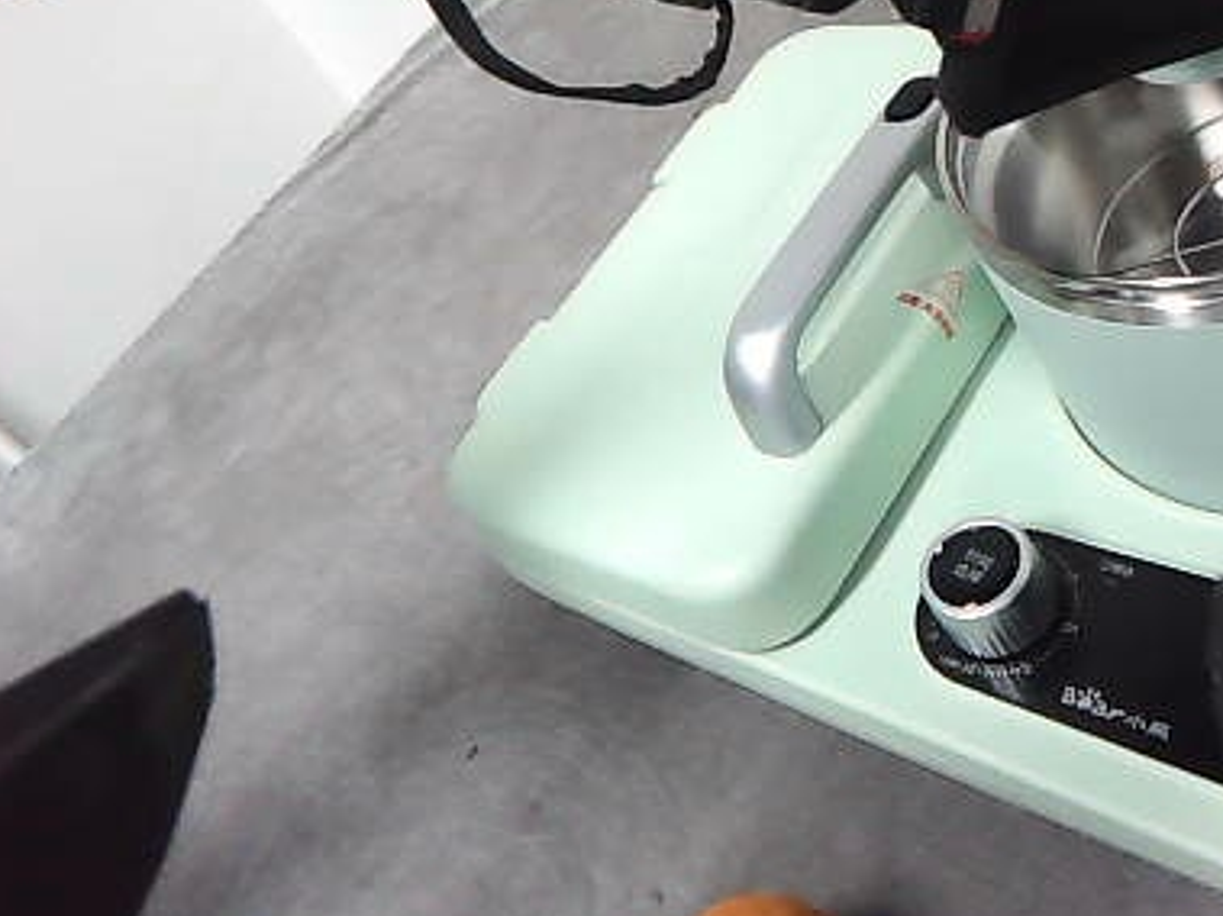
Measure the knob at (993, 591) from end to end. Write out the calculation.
True size ≈ 3.7 cm
Endpoints: (944, 535), (1036, 639)
Apparent size = √((1036 - 944)² + (639 - 535)²) = 139 px
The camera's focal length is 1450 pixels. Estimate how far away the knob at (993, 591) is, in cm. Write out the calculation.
Distance = focal length · true size / apparent size = 1450 · 3.7 / 139 = 38.6 cm
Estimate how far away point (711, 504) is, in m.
0.45
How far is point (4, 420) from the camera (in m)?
1.46
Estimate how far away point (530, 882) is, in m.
0.49
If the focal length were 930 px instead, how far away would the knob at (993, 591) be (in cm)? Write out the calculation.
Distance = focal length · true size / apparent size = 930 · 3.7 / 139 = 24.8 cm
